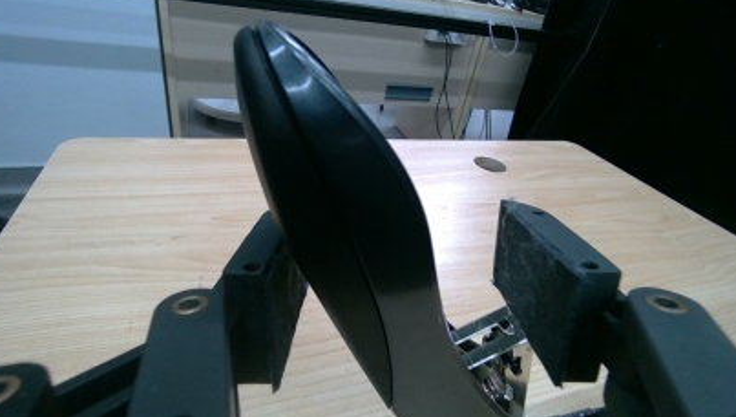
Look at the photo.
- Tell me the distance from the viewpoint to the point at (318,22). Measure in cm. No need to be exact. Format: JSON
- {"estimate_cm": 138}
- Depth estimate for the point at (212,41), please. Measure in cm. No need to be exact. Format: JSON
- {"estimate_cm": 129}
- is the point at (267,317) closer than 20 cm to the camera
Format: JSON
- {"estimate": true}
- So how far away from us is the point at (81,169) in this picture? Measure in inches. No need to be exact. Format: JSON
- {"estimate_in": 16}
